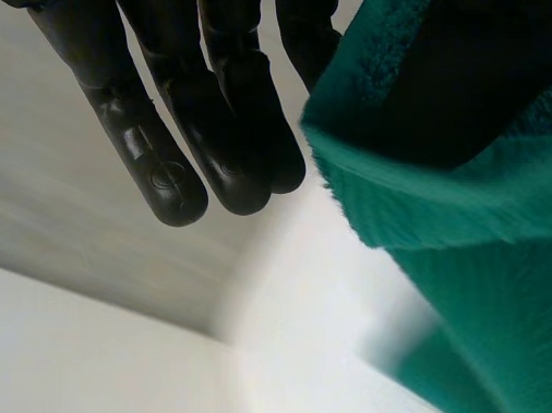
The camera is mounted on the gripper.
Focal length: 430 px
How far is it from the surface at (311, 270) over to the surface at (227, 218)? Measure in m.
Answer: I get 0.200 m.
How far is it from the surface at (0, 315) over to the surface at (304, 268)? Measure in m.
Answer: I get 0.368 m.
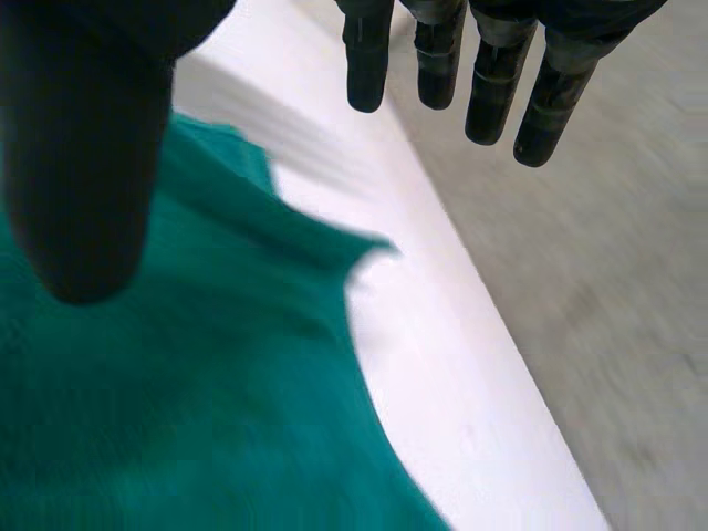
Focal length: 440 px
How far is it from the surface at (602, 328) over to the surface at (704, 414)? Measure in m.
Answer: I get 0.131 m.
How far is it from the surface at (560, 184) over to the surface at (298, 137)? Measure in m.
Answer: I get 0.381 m.
